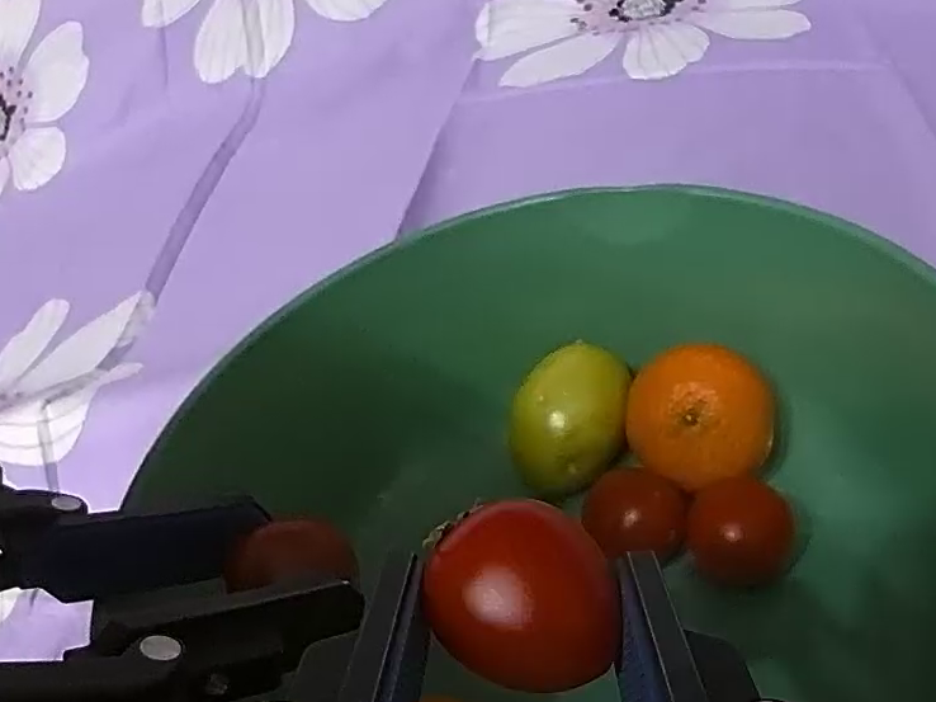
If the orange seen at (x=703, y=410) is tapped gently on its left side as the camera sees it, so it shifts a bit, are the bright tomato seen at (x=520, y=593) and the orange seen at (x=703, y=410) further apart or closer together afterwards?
further apart
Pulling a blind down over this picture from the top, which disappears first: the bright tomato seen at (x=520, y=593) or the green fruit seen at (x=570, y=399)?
the green fruit
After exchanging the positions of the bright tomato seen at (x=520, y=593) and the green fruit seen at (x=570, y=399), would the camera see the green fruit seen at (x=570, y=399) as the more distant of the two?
no
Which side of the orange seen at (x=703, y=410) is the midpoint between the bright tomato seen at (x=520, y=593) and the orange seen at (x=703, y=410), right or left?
left
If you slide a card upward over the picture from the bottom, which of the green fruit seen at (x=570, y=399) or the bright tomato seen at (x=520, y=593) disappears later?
the green fruit
